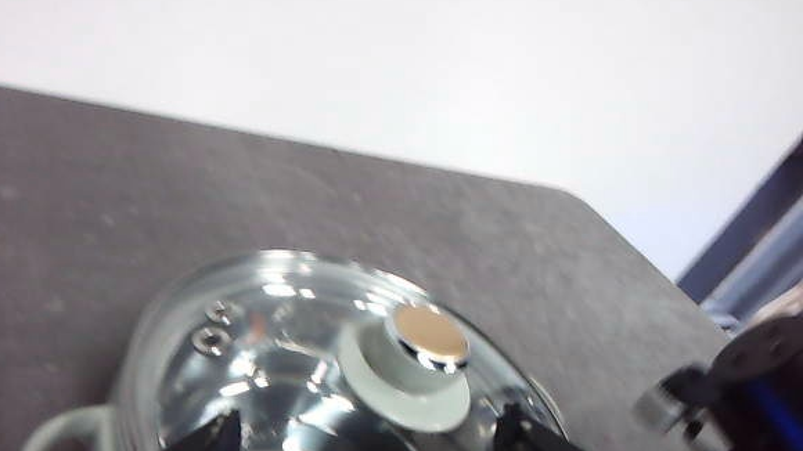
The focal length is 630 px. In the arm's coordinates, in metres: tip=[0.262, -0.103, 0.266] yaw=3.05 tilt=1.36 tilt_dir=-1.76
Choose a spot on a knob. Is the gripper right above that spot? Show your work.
Knob: at (414, 361)
Going straight down, the gripper lands: below the image
Gap right in the image: about 0.049 m
Gap up in the image: about 0.119 m
Image right, in the arm's axes = (cos(yaw), sin(yaw)) = (cos(3.05), sin(3.05)) = (-0.996, 0.091)
Image up, in the arm's axes = (-sin(yaw), cos(yaw)) = (-0.091, -0.996)
Move = gap right * image right + gap up * image up = 0.049 * (-0.996, 0.091) + 0.119 * (-0.091, -0.996) = (-0.060, -0.114) m
Goal = tip + move = (0.262, -0.103) + (-0.060, -0.114) = (0.202, -0.217) m
Distance to move = sqrt((-0.060)^2 + (-0.114)^2) = 0.129 m
Lined up (within 0.02 m)? 0.129 >= 0.02, so no
